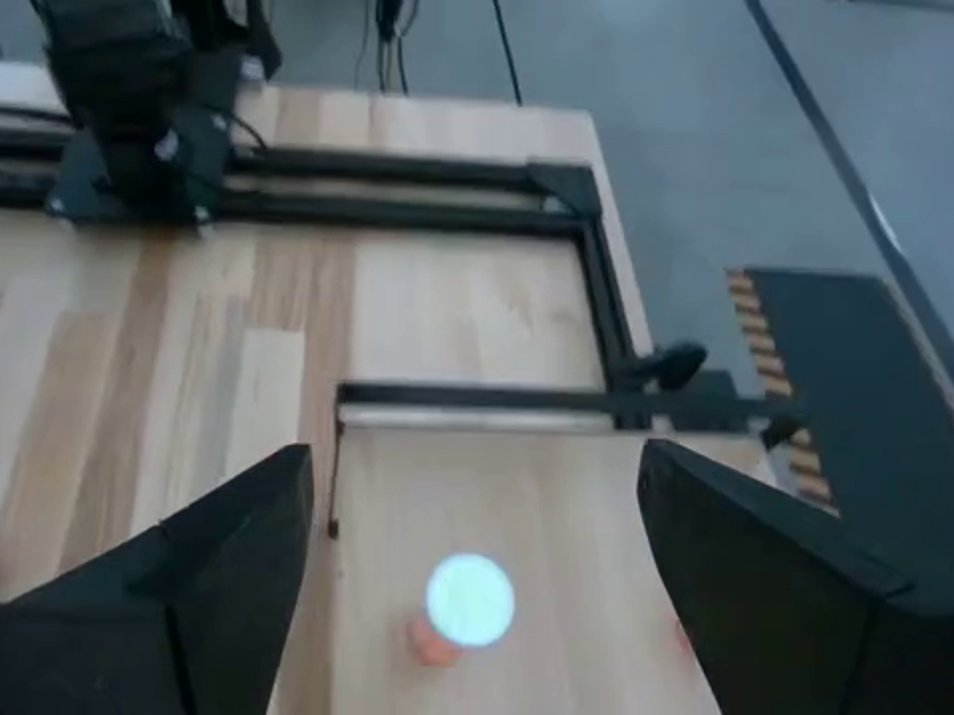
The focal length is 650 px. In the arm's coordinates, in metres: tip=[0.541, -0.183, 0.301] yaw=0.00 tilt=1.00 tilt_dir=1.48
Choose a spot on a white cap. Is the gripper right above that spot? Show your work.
White cap: pixel (470, 584)
Spot straight below the gripper: (387, 659)
Gap right in the picture ≈ 0.018 m
Gap up in the picture ≈ 0.009 m
Picture right, in the arm's axes = (cos(yaw), sin(yaw)) = (cos(0.00), sin(0.00)) = (1.000, 0.000)
Picture up, in the arm's axes = (-sin(yaw), cos(yaw)) = (0.000, 1.000)
Move = gap right * picture right + gap up * picture up = 0.018 * (1.000, 0.000) + 0.009 * (0.000, 1.000) = (0.018, 0.009) m
New position = tip + move = (0.541, -0.183) + (0.018, 0.009) = (0.559, -0.174) m
Length of the move = sqrt(0.018^2 + 0.009^2) = 0.02012 m
Lined up (within 0.02 m)? 0.02012 >= 0.02, so no
